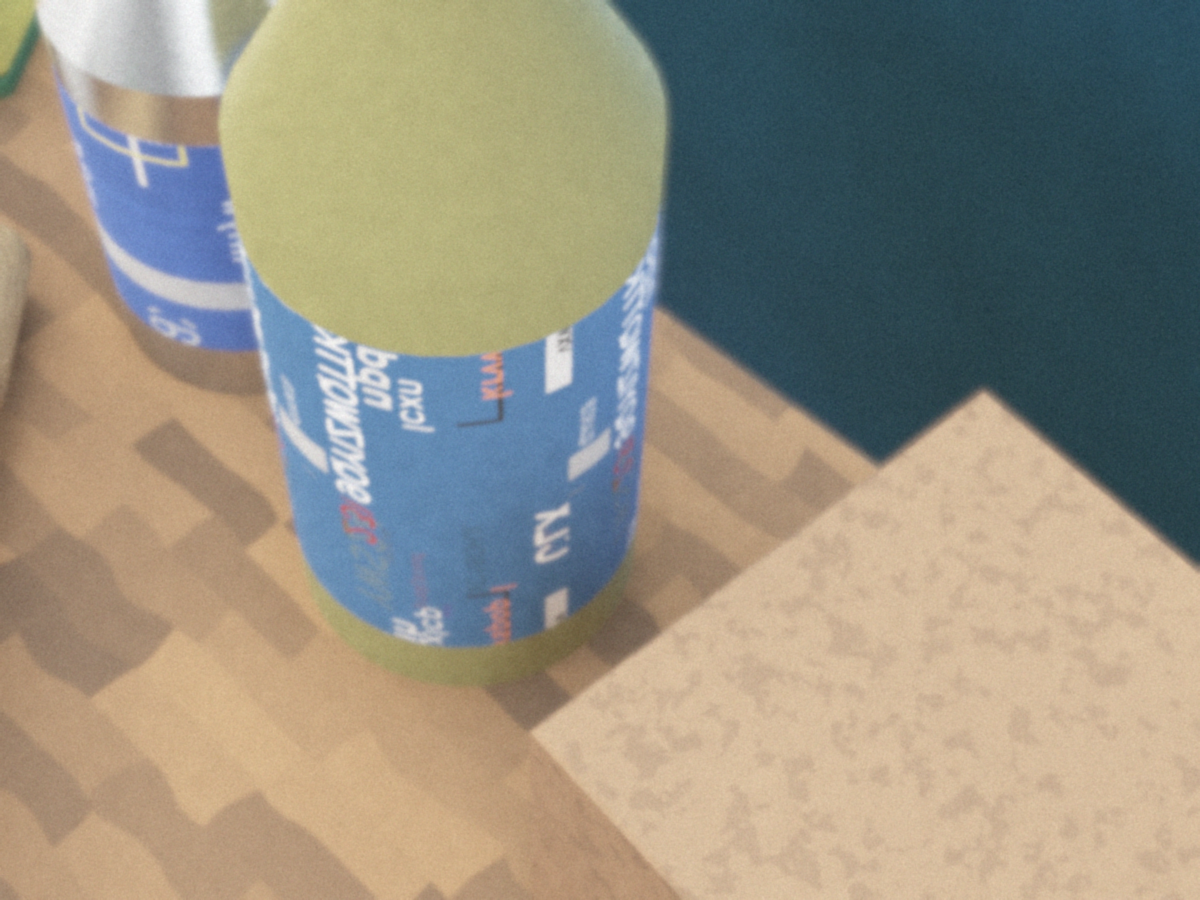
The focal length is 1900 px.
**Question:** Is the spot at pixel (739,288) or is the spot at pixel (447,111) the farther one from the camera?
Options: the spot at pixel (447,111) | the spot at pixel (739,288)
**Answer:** the spot at pixel (739,288)

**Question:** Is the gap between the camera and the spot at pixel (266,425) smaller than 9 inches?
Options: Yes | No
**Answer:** No

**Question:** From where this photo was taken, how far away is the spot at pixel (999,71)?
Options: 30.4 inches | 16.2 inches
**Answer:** 30.4 inches

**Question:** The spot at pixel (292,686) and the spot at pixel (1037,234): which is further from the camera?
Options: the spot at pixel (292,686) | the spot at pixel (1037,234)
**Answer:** the spot at pixel (1037,234)

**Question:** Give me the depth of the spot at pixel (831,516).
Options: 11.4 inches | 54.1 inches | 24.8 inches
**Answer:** 11.4 inches

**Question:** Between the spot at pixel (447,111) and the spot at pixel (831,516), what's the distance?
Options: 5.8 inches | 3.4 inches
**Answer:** 3.4 inches

